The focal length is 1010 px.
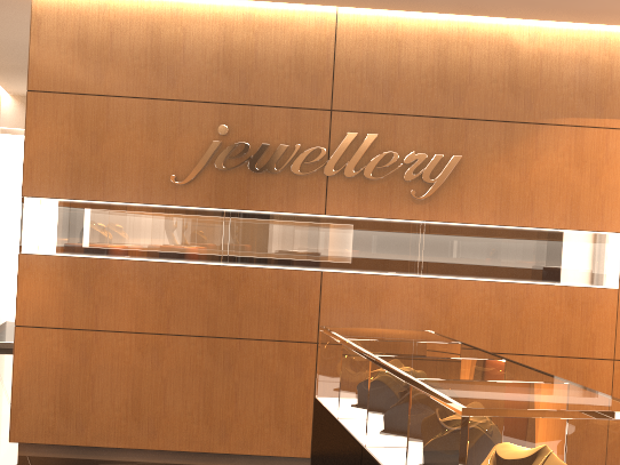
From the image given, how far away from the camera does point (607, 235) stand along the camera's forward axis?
718 centimetres

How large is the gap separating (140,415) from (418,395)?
4362 mm

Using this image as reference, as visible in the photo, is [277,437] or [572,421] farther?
[277,437]

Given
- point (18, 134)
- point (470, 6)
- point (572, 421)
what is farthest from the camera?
point (18, 134)

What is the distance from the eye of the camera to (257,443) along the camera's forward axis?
725 centimetres

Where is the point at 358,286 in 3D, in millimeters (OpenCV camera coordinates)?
(349, 385, 7239)

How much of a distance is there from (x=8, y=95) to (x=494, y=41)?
8.19 metres

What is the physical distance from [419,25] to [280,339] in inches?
96.4

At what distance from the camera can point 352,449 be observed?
4.23 meters

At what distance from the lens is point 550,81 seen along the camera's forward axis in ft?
23.6

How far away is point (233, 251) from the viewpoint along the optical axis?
23.9ft

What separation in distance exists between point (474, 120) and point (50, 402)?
362cm

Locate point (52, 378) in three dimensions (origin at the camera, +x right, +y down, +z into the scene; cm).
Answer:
(-183, 104, 731)

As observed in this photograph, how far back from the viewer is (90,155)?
731 cm

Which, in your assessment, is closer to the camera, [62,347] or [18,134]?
[62,347]

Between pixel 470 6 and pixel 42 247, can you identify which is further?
pixel 42 247

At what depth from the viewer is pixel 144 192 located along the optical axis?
7297mm

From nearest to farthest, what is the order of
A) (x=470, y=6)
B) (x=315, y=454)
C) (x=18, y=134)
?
(x=315, y=454)
(x=470, y=6)
(x=18, y=134)

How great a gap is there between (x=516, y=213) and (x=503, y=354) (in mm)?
1024

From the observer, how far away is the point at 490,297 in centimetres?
721

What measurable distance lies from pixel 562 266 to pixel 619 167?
0.82 m

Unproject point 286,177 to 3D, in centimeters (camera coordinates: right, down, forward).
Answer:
(-16, -39, 726)

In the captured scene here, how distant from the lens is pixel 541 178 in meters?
7.20
